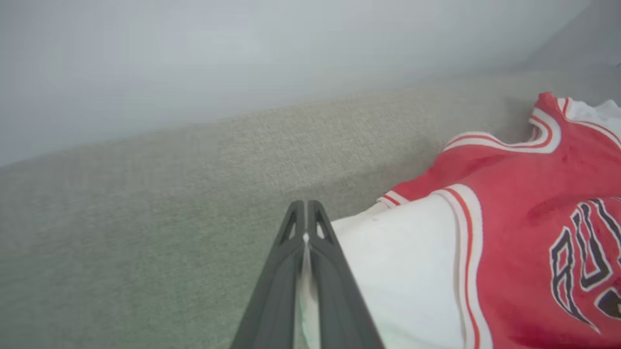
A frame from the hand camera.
Q1. Estimate how far point (257, 198) lies from point (380, 130) in the physical scene.
A1. Approximately 5.6 inches.

Q2. how far away is point (49, 195) from point (187, 270)
A2. It's about 4.8 inches.

Q3. What's the camera depth reading for point (127, 265)?
A3. Close to 6.1 inches.

Q4. please estimate depth for point (49, 195)
A4. 6.5 inches or so.

Q5. Point (257, 198) is how far from the camera?
A5. Estimated at 7.4 inches.

Q6. is point (187, 270) closer than 3.6 inches to the camera
A6. no

